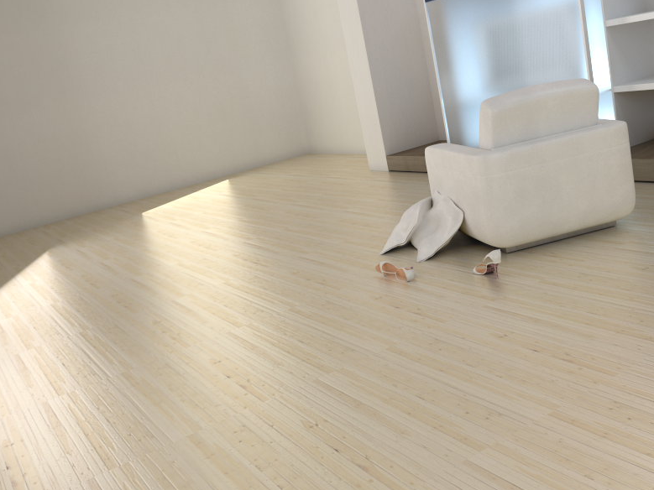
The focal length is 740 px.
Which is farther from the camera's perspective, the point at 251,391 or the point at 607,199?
the point at 607,199

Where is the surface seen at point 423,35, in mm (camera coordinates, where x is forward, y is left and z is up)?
(7568, -991, 2151)

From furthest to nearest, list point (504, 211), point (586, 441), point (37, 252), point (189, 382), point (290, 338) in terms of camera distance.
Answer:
point (37, 252) > point (504, 211) > point (290, 338) > point (189, 382) > point (586, 441)

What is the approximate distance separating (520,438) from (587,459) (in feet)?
0.73

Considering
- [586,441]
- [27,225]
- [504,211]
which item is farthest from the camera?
[27,225]

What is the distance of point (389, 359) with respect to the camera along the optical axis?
3027 mm

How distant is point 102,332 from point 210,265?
1.16 m

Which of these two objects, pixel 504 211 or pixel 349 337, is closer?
pixel 349 337

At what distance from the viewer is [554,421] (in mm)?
2315

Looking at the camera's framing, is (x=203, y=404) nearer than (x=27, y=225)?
Yes

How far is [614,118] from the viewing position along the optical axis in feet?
17.4

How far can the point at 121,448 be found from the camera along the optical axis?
2746mm

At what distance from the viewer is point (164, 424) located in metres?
2.87

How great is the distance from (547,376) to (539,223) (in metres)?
1.50

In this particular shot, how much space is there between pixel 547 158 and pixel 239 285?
1946 mm

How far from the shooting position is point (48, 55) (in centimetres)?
864

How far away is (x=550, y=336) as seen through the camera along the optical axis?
293cm

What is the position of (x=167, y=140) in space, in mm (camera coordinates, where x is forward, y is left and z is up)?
(9459, 2032, 1332)

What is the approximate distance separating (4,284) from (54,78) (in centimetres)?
358

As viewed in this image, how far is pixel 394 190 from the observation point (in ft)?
21.3

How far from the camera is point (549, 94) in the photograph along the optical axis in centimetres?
389

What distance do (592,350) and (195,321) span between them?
2.12 m

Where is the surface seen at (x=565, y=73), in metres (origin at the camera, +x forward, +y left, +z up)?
(5.31, -1.72, 1.24)
